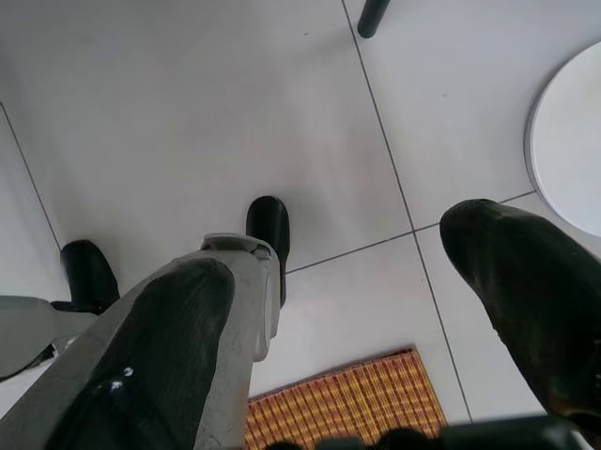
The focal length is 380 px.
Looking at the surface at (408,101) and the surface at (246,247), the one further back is the surface at (408,101).
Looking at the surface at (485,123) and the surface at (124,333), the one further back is the surface at (485,123).
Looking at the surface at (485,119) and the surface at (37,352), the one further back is the surface at (485,119).
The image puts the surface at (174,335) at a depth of 0.070 metres.
